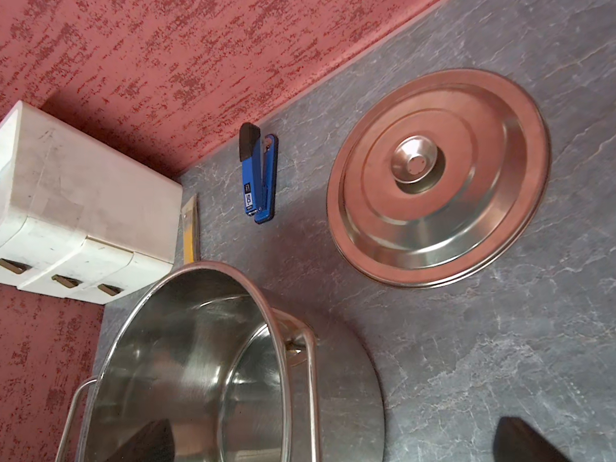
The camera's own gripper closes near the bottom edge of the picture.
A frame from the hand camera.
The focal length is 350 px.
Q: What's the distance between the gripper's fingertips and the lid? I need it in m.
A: 0.340
